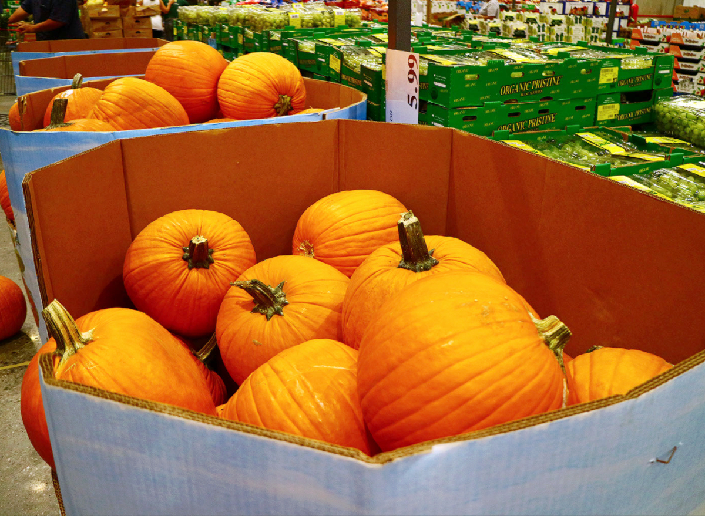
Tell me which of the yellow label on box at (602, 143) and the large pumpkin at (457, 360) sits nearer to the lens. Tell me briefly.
The large pumpkin is the nearer one.
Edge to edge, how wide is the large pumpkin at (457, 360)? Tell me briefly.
Looks like 0.29 m.
